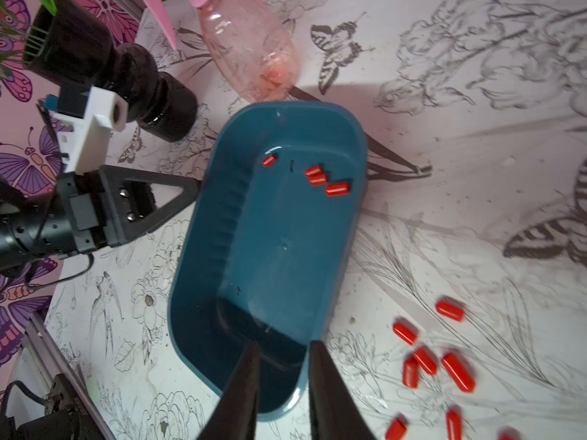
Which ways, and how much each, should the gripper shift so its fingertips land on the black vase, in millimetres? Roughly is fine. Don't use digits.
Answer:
Left two hundred thirty millimetres / up one hundred twelve millimetres / forward two hundred fifty-four millimetres
